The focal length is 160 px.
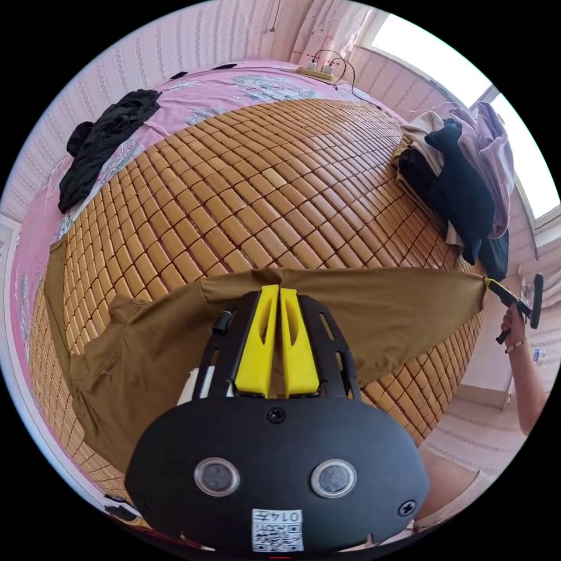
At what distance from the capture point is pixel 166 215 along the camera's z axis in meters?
0.213

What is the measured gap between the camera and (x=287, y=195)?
0.823ft

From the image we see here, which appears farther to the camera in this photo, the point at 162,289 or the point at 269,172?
the point at 269,172

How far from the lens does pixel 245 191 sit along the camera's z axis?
24.0 cm

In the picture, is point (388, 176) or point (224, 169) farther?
point (388, 176)

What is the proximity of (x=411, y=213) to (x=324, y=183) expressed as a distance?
0.232m

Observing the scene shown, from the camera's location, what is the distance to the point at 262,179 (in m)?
0.250

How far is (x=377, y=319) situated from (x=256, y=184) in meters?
0.296

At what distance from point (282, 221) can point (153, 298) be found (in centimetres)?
22.4

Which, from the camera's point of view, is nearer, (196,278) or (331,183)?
(196,278)

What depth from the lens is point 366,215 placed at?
0.271m

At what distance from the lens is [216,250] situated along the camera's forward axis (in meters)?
0.218

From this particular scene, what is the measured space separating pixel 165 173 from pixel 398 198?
50.9 centimetres

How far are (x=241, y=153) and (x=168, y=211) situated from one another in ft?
0.587

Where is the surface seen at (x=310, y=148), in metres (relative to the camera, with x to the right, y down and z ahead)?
(0.059, -0.303, 0.284)

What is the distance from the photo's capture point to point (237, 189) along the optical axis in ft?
0.783

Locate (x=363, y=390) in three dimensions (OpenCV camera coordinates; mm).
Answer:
(128, 167, 212)

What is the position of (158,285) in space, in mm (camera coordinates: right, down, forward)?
(-180, 0, 196)

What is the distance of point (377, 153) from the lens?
32.8 cm

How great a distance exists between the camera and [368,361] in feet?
0.689

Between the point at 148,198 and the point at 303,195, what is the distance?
0.283 m
